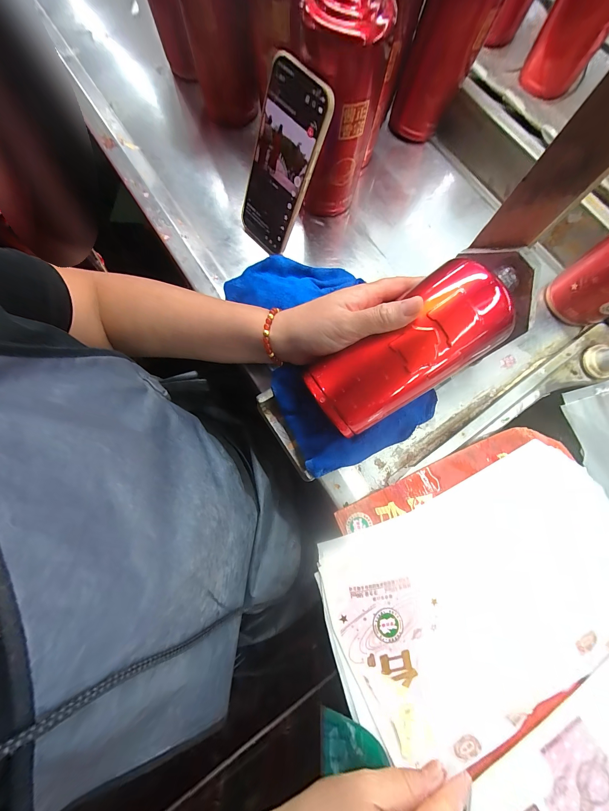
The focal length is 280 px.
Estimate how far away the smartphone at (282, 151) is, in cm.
32.2
